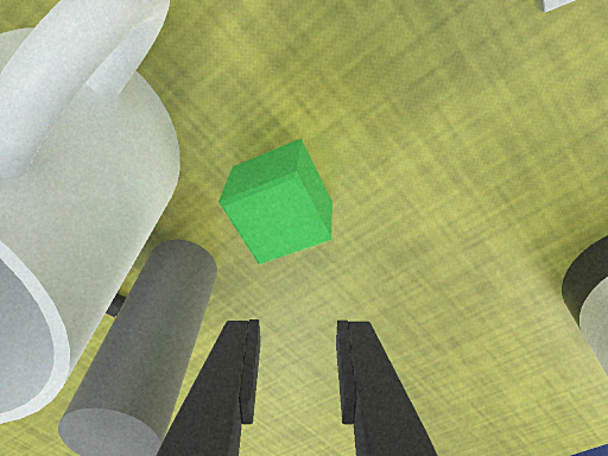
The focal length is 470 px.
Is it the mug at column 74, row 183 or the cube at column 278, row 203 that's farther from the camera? The cube
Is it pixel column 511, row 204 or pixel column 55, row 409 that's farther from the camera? Pixel column 55, row 409
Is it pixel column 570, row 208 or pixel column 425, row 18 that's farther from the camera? Pixel column 570, row 208
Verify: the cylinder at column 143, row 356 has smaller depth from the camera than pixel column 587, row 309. Yes
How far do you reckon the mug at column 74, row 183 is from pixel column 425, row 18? 9.5 centimeters
